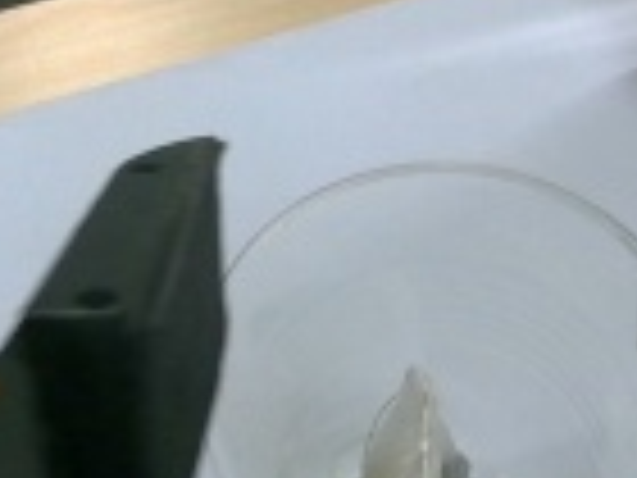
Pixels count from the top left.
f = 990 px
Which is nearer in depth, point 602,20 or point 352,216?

Point 352,216.

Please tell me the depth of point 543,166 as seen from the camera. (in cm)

Approx. 27.8 cm.

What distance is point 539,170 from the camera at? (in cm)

Approx. 27.7 cm.

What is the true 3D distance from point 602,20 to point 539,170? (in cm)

Approx. 7.0 cm.

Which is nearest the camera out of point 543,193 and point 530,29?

Point 543,193.

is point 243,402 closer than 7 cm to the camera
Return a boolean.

False

